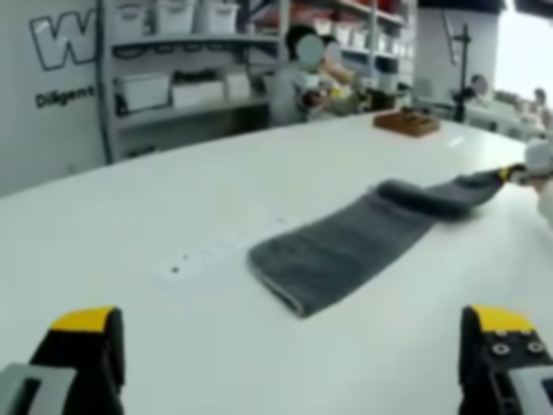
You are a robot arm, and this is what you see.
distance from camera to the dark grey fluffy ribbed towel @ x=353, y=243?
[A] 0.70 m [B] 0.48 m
[B] 0.48 m
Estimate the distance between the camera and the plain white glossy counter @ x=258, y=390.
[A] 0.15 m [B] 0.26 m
[B] 0.26 m
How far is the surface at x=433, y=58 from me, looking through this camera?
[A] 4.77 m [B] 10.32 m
[A] 4.77 m
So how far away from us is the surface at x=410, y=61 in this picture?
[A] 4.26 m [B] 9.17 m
[A] 4.26 m
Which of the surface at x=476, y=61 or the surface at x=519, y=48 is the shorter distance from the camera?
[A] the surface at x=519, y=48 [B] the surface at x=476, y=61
[A] the surface at x=519, y=48
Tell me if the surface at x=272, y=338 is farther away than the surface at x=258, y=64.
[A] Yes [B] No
[B] No
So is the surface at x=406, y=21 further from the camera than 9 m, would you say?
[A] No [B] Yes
[A] No
